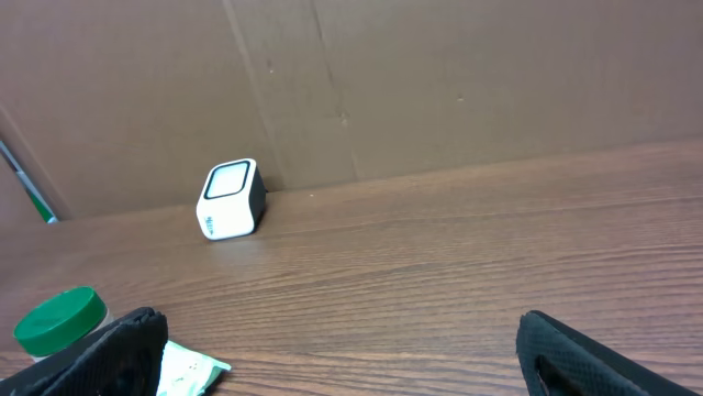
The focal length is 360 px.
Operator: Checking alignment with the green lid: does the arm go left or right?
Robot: Left.
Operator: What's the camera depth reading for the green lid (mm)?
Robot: Roughly 321mm.
